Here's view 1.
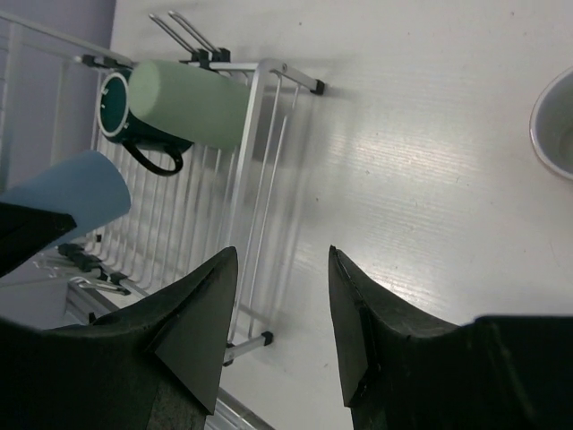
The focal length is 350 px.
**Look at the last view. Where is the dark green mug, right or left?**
left

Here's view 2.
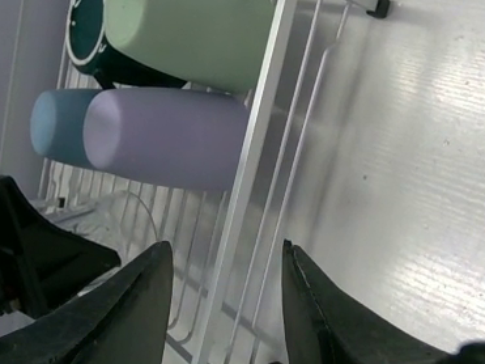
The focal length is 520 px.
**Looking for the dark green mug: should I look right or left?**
left

